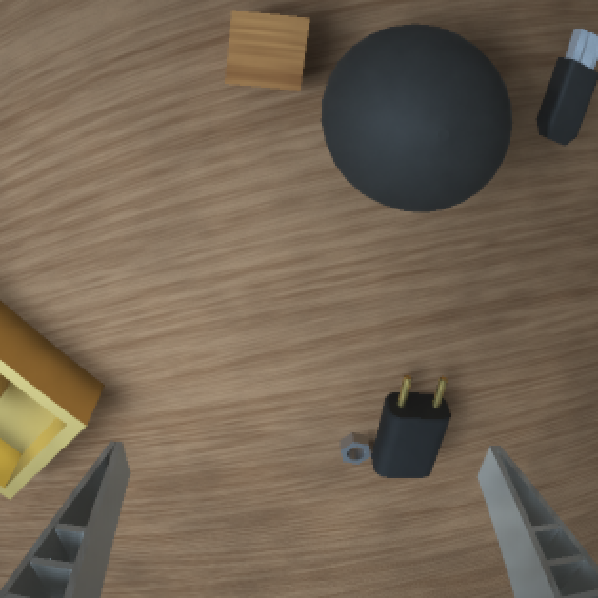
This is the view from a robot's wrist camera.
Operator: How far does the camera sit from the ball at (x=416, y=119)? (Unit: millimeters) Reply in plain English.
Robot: The depth is 138 mm.
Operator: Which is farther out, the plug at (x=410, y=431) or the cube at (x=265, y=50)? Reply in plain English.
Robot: The plug, by depth.
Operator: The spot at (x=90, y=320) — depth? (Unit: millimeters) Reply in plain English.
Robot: The spot at (x=90, y=320) sits about 243 mm away.
